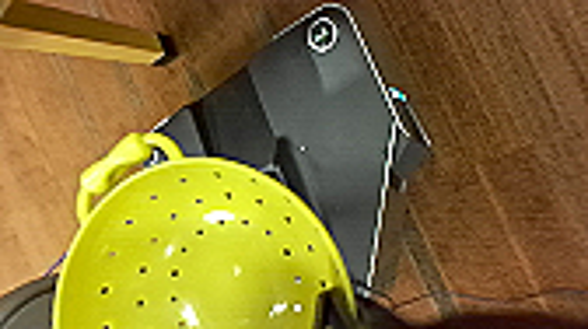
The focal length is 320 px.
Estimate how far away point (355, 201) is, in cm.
55.6
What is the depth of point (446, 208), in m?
0.777
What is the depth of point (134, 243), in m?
0.148
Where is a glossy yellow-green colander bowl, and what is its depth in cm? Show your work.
Pixel: (194, 257)
Edges: (78, 231), (327, 231)
Apparent span = 327 - 78 = 249 px
Actual span ~ 11.0 cm
Distance from the camera = focal length * actual span / apparent span = 320 * 11.0 / 249 = 14.1 cm
